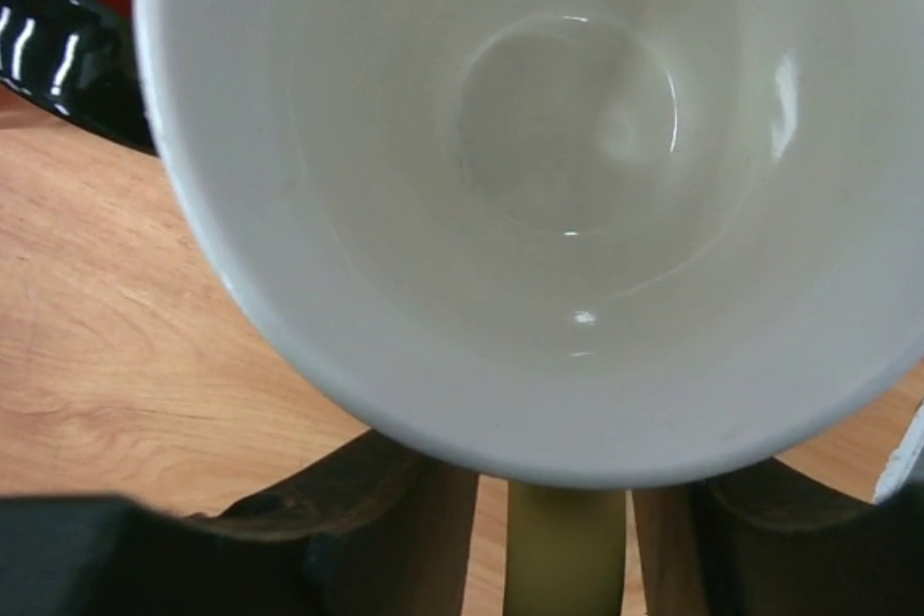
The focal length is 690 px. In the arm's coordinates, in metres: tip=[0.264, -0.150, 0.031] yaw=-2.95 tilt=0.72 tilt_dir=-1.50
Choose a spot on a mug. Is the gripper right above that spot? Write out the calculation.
Mug: at (605, 166)
Where the gripper would land: (526, 355)
Gap right in the picture ~ 0.018 m
Gap up in the picture ~ 0.045 m
Picture right, in the arm's axes = (cos(yaw), sin(yaw)) = (cos(-2.95), sin(-2.95)) = (-0.982, -0.190)
Picture up, in the arm's axes = (-sin(yaw), cos(yaw)) = (0.190, -0.982)
Move = gap right * picture right + gap up * picture up = 0.018 * (-0.982, -0.190) + 0.045 * (0.190, -0.982) = (-0.009, -0.048) m
Target = tip + move = (0.264, -0.150) + (-0.009, -0.048) = (0.255, -0.198) m
Length of the move = sqrt((-0.009)**2 + (-0.048)**2) = 0.049 m
Lined up (within 0.02 m)? 0.049 >= 0.02, so no
